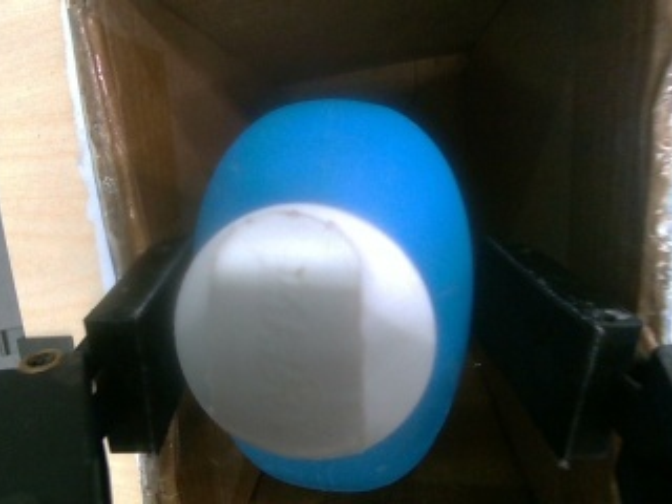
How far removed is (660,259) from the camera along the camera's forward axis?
0.253ft

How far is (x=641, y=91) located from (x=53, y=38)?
309 millimetres

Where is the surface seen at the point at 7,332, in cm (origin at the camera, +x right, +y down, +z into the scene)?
(-26.3, 6.5, 33.9)

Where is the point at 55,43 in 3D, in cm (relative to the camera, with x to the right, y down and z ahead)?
(-17.4, -13.0, 26.6)

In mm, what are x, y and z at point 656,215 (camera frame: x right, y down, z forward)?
(56, -6, 85)

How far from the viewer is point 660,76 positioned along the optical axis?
0.082 m

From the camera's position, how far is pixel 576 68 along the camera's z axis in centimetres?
11.4

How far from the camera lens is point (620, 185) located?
0.310 feet

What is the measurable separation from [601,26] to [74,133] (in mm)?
282

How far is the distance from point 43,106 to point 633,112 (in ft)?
1.024

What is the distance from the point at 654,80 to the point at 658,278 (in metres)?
0.035

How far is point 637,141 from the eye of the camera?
0.290ft

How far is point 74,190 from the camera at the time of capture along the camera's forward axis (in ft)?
0.920

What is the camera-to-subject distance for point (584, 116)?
10.9 cm

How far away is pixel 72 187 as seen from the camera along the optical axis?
28.0cm

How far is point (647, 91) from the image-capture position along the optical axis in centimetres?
8.4
